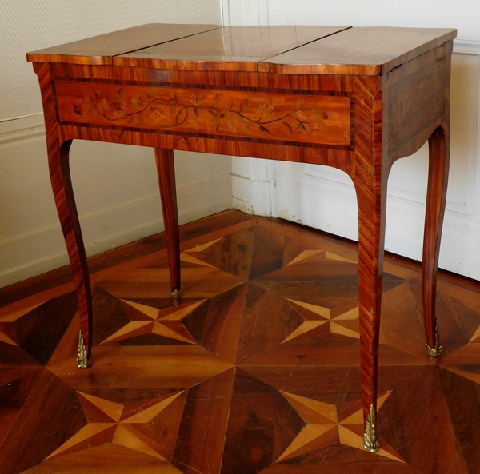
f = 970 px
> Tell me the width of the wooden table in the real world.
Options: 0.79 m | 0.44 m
0.79 m
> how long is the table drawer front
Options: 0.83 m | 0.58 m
0.58 m
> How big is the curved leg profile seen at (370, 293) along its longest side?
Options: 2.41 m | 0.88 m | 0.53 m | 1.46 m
0.53 m
